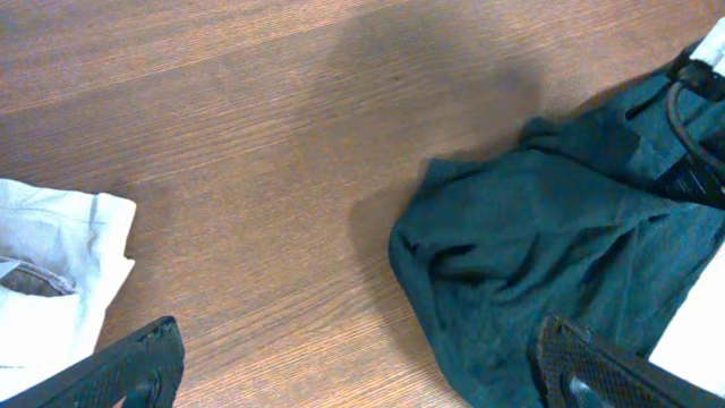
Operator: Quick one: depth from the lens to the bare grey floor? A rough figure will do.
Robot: not in this picture
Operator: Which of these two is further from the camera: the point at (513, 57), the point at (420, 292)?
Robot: the point at (513, 57)
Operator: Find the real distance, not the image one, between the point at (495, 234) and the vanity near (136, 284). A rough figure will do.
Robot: not in view
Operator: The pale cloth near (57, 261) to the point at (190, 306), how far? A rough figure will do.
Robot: approximately 10 centimeters
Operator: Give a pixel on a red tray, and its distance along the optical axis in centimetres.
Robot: not in view
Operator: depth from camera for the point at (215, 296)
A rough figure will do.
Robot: approximately 31 centimeters
